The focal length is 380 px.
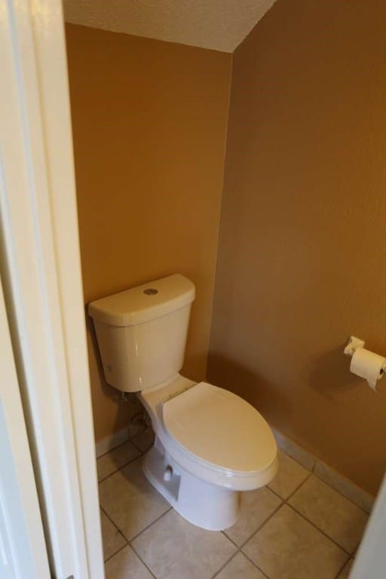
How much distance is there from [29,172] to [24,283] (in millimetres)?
174

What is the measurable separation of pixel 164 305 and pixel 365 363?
721mm

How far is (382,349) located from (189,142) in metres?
1.04

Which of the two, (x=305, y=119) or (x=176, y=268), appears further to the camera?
(x=176, y=268)

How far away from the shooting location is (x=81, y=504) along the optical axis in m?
0.88

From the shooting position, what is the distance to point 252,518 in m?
1.53

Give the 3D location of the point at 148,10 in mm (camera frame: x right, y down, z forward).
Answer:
(-132, -824, 1135)

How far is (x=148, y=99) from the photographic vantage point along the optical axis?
4.33ft

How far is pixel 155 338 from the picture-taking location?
4.79 feet

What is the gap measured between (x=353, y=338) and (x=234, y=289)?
586 millimetres

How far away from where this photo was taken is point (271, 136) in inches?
57.6

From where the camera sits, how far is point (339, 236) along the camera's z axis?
53.6 inches

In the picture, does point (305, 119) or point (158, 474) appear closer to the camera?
point (305, 119)

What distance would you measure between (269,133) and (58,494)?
4.43 feet

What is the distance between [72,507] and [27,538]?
0.12m

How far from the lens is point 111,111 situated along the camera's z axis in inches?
49.0

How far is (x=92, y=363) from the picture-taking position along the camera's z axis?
1532 mm

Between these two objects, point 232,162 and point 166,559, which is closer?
point 166,559

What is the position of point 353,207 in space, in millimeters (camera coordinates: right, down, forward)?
(543, -276, 1298)

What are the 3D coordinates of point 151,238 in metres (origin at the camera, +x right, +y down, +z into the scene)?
(-0.17, -0.20, 1.53)

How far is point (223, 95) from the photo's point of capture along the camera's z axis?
1531 mm
